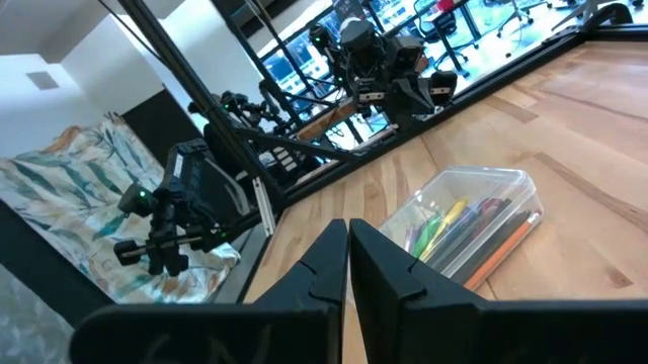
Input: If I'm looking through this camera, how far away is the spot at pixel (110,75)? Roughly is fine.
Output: Maybe 277 cm.
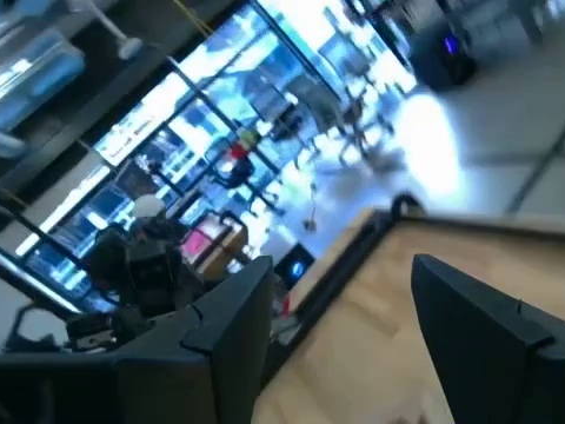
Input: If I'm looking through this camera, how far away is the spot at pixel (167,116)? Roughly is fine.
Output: Maybe 402 cm.
